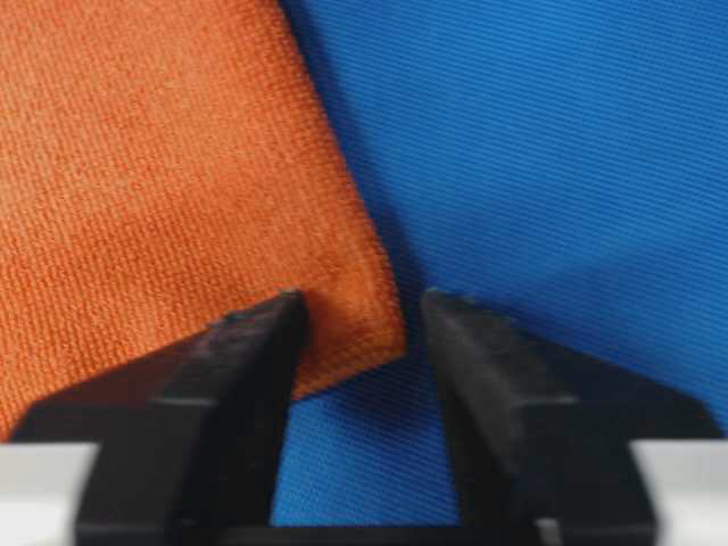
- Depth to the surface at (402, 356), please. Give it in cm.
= 16.0
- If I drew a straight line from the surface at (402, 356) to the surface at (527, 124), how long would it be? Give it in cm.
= 5.9
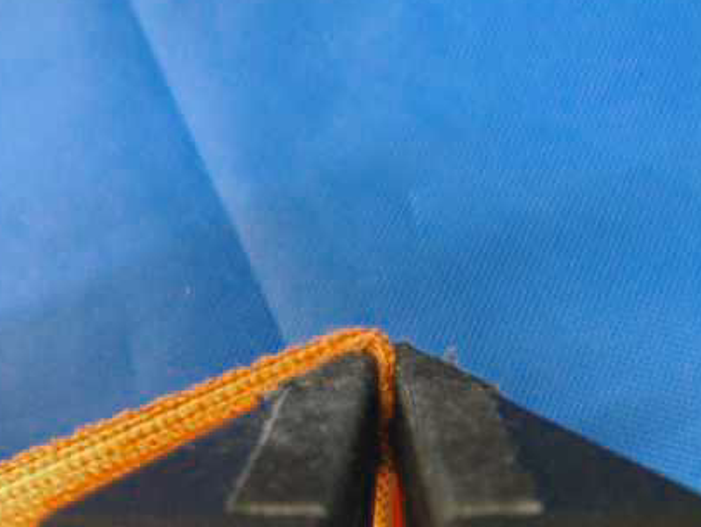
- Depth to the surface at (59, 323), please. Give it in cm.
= 23.6
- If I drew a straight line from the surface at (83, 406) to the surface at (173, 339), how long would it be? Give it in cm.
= 2.3
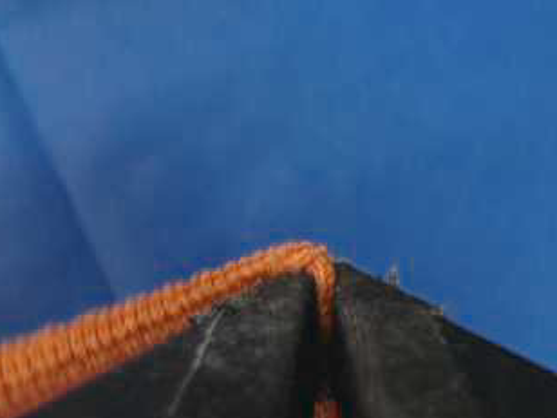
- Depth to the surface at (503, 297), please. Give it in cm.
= 30.5
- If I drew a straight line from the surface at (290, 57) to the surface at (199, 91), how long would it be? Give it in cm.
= 2.7
